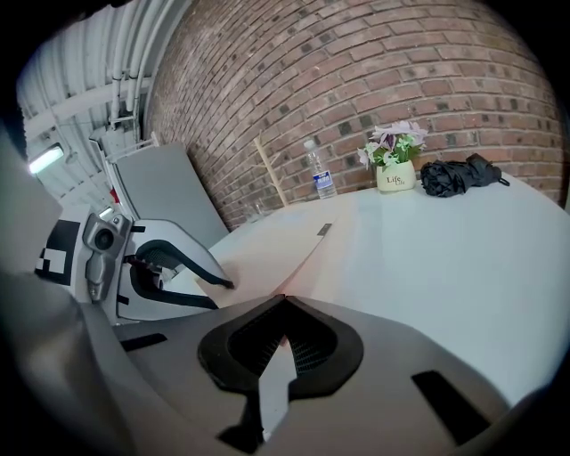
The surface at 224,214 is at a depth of 107.2 cm.
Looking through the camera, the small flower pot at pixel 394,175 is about 30.4 cm away.
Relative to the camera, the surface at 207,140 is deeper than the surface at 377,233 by 49.1 cm.
